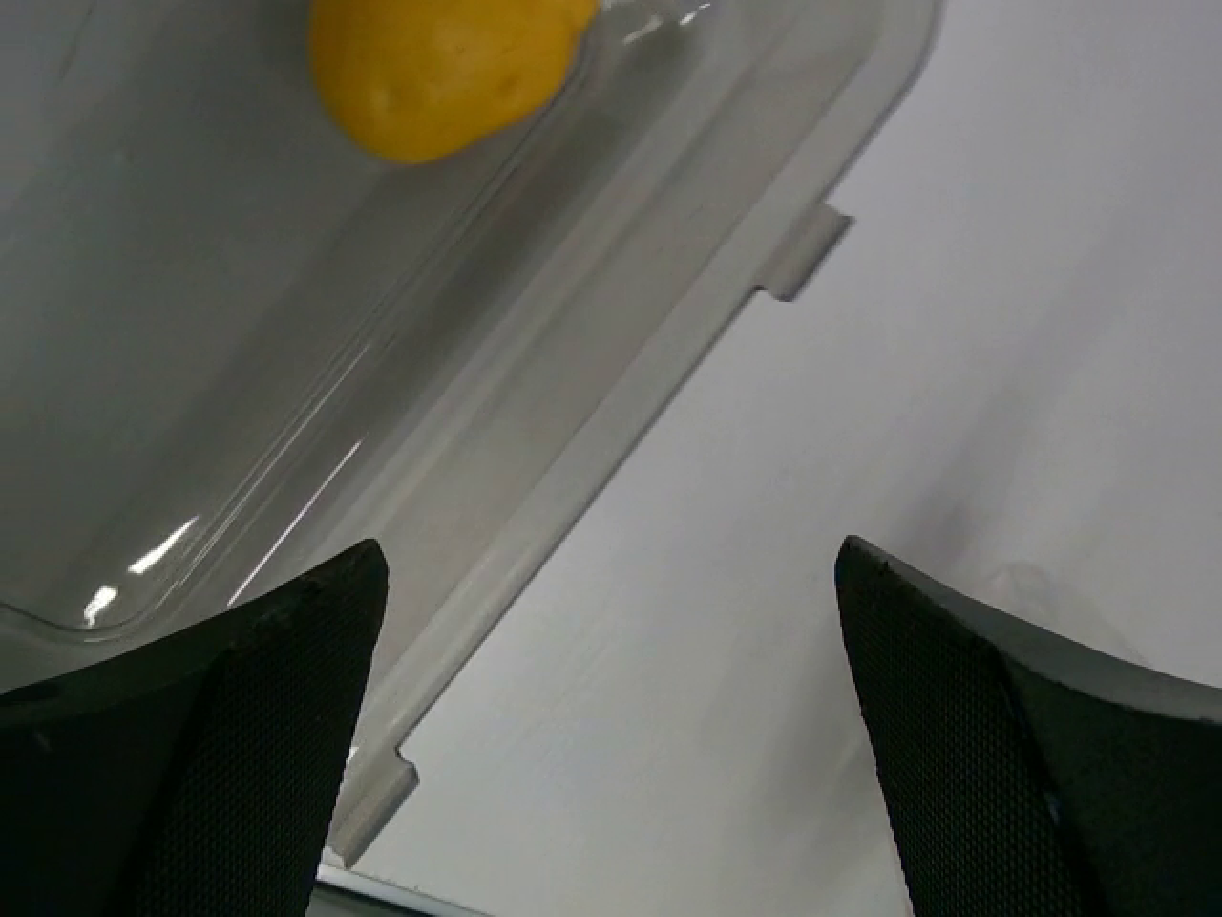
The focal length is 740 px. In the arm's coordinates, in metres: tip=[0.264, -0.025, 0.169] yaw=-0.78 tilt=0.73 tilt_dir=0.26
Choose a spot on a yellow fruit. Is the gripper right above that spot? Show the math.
Yellow fruit: at (417, 77)
Going straight down, the gripper lands at: (444, 407)
Error right in the image ≈ -0.011 m
Error up in the image ≈ 0.105 m
Image right, in the arm's axes = (cos(yaw), sin(yaw)) = (cos(-0.78), sin(-0.78)) = (0.711, -0.703)
Image up, in the arm's axes = (-sin(yaw), cos(yaw)) = (0.703, 0.711)
Move = error right × image right + error up × image up = -0.011 × (0.711, -0.703) + 0.105 × (0.703, 0.711) = (0.066, 0.082) m
Goal = tip + move = (0.264, -0.025) + (0.066, 0.082) = (0.330, 0.057) m
Length of the move = √(0.066² + 0.082²) = 0.105 m
Lined up (within 0.02 m)? 0.105 ≥ 0.02, so no
